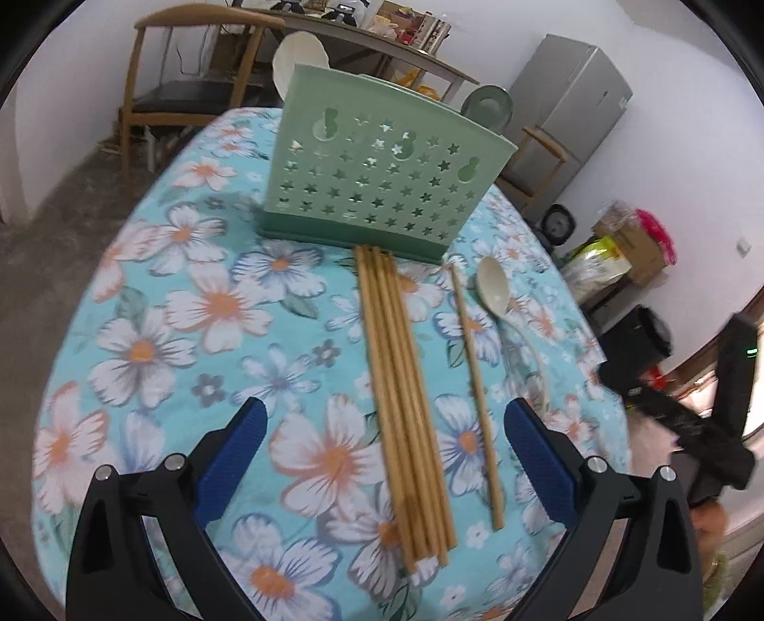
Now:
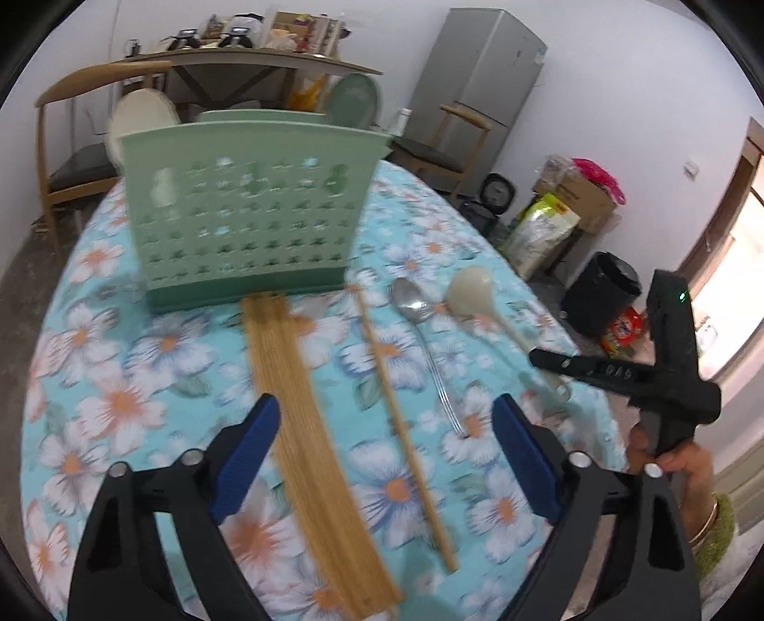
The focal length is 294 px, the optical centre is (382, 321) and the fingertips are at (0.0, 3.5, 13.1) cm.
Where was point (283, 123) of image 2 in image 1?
[441, 107]
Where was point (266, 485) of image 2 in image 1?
[359, 411]
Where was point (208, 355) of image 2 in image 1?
[320, 284]
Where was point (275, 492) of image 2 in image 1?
[367, 419]
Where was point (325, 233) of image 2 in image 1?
[443, 212]
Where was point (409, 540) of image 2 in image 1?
[470, 490]
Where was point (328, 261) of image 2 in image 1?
[436, 237]
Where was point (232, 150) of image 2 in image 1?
[395, 114]
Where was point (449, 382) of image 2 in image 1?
[515, 367]
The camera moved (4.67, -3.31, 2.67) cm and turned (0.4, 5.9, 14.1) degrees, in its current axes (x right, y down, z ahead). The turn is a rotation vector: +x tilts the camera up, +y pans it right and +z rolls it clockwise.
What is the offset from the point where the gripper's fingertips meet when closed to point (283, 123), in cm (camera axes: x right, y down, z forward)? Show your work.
Same point in image 1: (441, 107)
Lens distortion: too large to triangulate
Depth by eye ~ 13.7 cm
Right of the camera ~ -5.8 cm
Down from the camera ~ -11.7 cm
From the fingertips = (right, down, depth) - fingertips = (-5.8, -11.7, 13.7) - (0.0, 3.5, 13.1) = (-5.8, -15.2, 0.6) cm
Is that point where the fingertips would close? no
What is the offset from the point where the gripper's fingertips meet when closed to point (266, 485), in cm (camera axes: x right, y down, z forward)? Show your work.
Same point in image 1: (359, 411)
Lens distortion: too large to triangulate
Depth by eye ~ 13.3 cm
Right of the camera ~ -6.3 cm
Down from the camera ~ 8.9 cm
From the fingertips = (right, down, depth) - fingertips = (-6.3, 8.9, 13.3) - (0.0, 3.5, 13.1) = (-6.3, 5.4, 0.2) cm
Is that point where the fingertips would close? no
